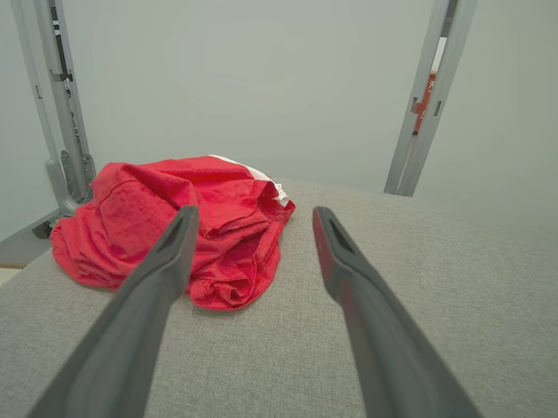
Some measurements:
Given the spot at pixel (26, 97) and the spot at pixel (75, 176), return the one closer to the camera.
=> spot at pixel (26, 97)
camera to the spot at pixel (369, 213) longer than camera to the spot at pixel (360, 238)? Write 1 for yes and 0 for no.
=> 1
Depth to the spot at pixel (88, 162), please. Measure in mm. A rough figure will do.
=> 933
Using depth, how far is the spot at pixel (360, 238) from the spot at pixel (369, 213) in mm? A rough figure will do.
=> 76
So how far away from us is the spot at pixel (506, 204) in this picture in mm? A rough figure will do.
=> 801
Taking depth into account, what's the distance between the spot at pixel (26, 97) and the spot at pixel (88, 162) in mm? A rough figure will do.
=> 286
